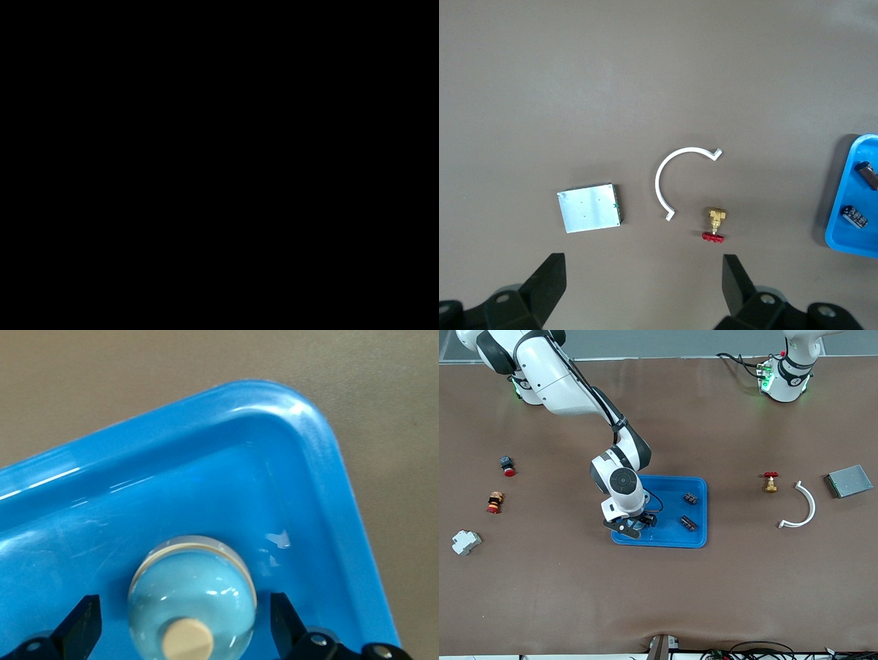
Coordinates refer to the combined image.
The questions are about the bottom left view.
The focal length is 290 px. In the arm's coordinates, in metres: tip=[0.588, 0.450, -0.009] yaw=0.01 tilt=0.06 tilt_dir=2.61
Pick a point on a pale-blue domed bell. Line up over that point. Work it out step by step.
Pale-blue domed bell: at (192, 608)
Spot straight below the gripper: (185, 599)
Offset right in the picture ≈ 0.007 m
Offset up in the picture ≈ 0.017 m (measured parallel to the ground, though from here the point appears below the landing spot)
Picture right, in the arm's axes = (cos(yaw), sin(yaw)) = (cos(0.01), sin(0.01)) = (1.000, 0.010)
Picture up, in the arm's axes = (-sin(yaw), cos(yaw)) = (-0.010, 1.000)
Move = offset right * picture right + offset up * picture up = 0.007 * (1.000, 0.010) + 0.017 * (-0.010, 1.000) = (0.007, 0.017) m
New position = tip + move = (0.588, 0.450) + (0.007, 0.017) = (0.595, 0.467) m
Distance to move = sqrt(0.007^2 + 0.017^2) = 0.018 m
Lined up before the move (within 0.02 m)? 0.018 < 0.02, so yes
